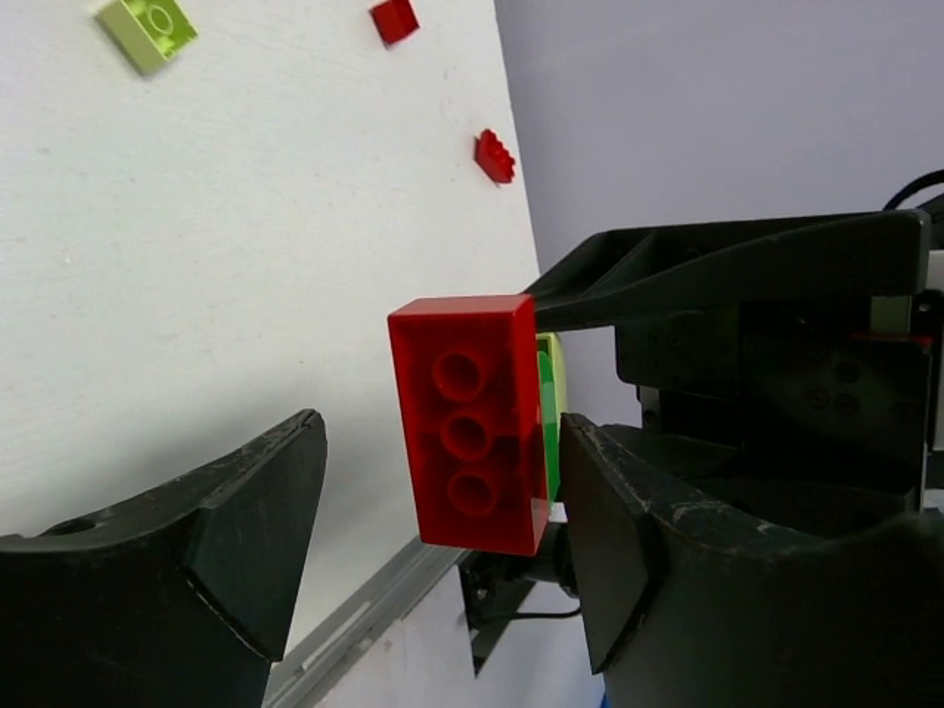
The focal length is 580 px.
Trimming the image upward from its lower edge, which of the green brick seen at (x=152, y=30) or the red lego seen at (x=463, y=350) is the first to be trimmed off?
the red lego

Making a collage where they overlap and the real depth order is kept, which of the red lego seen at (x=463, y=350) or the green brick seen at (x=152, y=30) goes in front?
the red lego

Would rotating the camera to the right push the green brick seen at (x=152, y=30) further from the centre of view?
yes

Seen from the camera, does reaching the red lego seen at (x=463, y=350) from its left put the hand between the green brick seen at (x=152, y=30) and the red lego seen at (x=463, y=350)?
yes

